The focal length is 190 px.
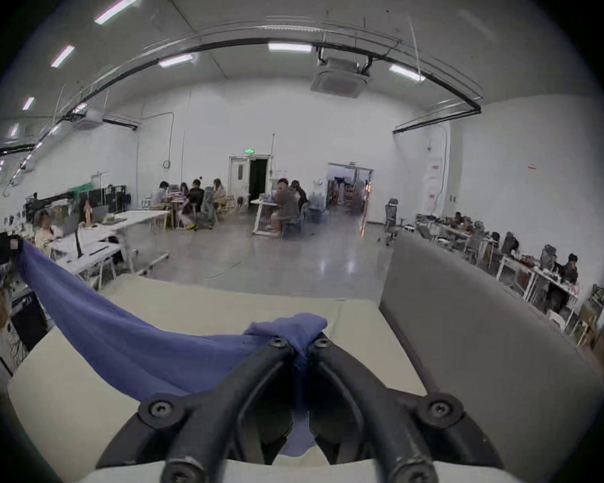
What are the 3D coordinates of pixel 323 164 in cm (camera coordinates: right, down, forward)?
(76.9, -269.7, 641.2)

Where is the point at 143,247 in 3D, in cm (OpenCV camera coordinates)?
(-303.9, 7.7, 286.1)

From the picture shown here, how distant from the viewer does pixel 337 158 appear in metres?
6.365

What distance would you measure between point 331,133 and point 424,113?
14.270 ft

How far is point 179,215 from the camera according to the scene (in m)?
4.043

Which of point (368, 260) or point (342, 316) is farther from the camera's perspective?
point (368, 260)

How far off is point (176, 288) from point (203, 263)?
159.0 cm

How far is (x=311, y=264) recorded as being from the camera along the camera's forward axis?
9.946 feet

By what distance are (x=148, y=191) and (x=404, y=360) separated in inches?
354.57

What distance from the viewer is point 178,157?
5852mm

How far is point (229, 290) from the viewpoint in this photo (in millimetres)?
2042

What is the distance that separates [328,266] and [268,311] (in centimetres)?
211.8

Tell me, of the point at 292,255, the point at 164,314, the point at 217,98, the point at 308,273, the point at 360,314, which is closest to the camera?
the point at 164,314

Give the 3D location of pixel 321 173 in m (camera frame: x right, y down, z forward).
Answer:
(0.687, -2.415, 6.493)

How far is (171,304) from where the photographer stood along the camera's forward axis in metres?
0.928

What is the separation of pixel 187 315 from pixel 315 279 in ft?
6.118

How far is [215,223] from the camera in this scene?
474.9cm

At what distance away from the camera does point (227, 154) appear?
6.040 m

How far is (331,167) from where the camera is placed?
6568 mm

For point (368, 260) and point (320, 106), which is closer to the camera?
point (368, 260)

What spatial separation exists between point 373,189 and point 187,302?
7.092 meters

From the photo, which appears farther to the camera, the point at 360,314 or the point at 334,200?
the point at 334,200

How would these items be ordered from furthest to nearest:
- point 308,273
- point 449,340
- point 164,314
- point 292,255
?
1. point 292,255
2. point 308,273
3. point 164,314
4. point 449,340
